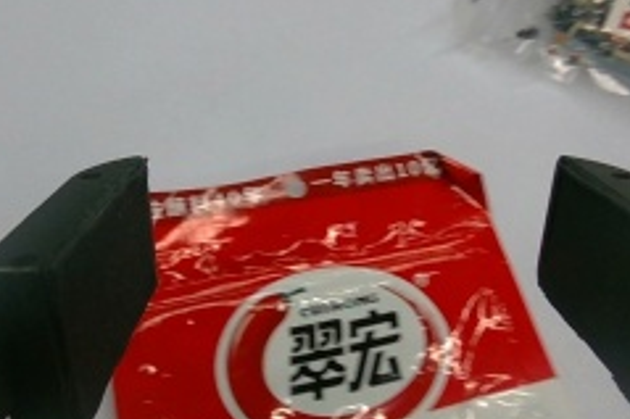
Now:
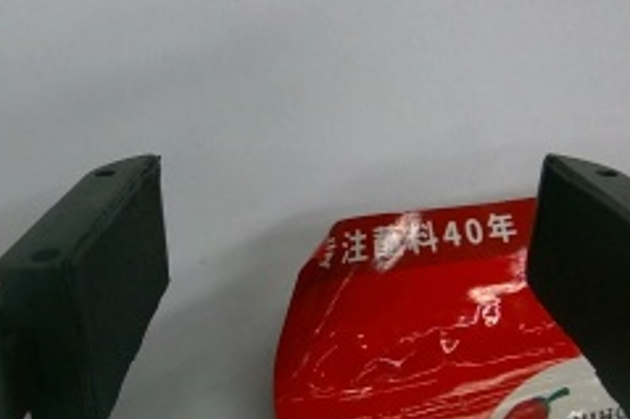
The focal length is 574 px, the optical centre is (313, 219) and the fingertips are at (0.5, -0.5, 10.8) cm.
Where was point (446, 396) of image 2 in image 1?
[212, 291]
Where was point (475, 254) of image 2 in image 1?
[243, 208]
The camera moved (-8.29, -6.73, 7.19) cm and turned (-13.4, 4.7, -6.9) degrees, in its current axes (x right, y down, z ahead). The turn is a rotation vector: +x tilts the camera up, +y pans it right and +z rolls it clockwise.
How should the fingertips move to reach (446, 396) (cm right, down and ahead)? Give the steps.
Same point in image 1: (212, 291)
Lens distortion: small
With the camera's turn undone = (212, 291) rotated by (13.4, -4.7, 6.9) degrees = (163, 141)
Shift in x = 163 − 446 = -283 px
Pixels from centre = 163 − 313 = -150 px
Depth = (focal length × move right − pixels from centre × move ahead) ÷ shift = (574 × (-8.29) − (-150) × 7.19) ÷ (-283) = (-4758.46 − (-1078.5)) ÷ (-283) = -3679.96 ÷ (-283) = 13.0 cm
Right of the camera = (x − centre x) × depth ÷ focal length = (446 − 313) × 13.0 ÷ 574 = 3.0 cm
Down from the camera = (y − centre y) × depth ÷ focal length = (396 − 219) × 13.0 ÷ 574 = 4.0 cm
From the fingertips = (right, down, depth) − fingertips = (3.0, 4.0, 13.0) − (0.5, -0.5, 10.8) = (2.5, 4.5, 2.2) cm
Between the fingers? no
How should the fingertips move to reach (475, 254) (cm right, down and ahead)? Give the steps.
Same point in image 1: (243, 208)
Lens distortion: small
With the camera's turn undone = (243, 208) rotated by (13.4, -4.7, 6.9) degrees = (202, 58)
Shift in x = 202 − 475 = -273 px
Pixels from centre = 202 − 313 = -111 px
Depth = (focal length × move right − pixels from centre × move ahead) ÷ shift = (574 × (-8.29) − (-111) × 7.19) ÷ (-273) = (-4758.46 − (-798.09)) ÷ (-273) = -3960.37 ÷ (-273) = 14.5 cm
Right of the camera = (x − centre x) × depth ÷ focal length = (475 − 313) × 14.5 ÷ 574 = 4.1 cm
Down from the camera = (y − centre y) × depth ÷ focal length = (254 − 219) × 14.5 ÷ 574 = 0.9 cm
From the fingertips = (right, down, depth) − fingertips = (4.1, 0.9, 14.5) − (0.5, -0.5, 10.8) = (3.6, 1.4, 3.7) cm
Between the fingers? no
